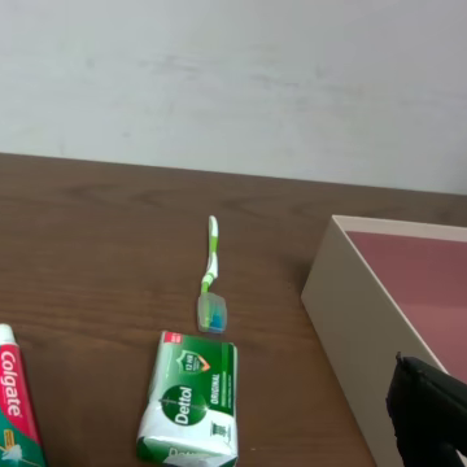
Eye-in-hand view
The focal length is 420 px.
[request] From the wrist camera, does the toothpaste tube at (14,432) show up left or right of the gripper?
[reply] left
[request] how far should the hand go to the side and up or down to be in front of the green soap packet at (187,435)
[reply] right by 0.1 inches / down by 5.3 inches
[request] From where this photo was taken, how far away is the green soap packet at (187,435)?
[reply] 9.3 inches
[request] After a 3 inches push forward along its pointing axis, is the end effector still shy of the toothpaste tube at (14,432)? Answer yes or no.
[reply] yes
[request] In the tool frame, where vertically is the toothpaste tube at (14,432) compared with the gripper's line of pointing?
[reply] down by 5.2 inches
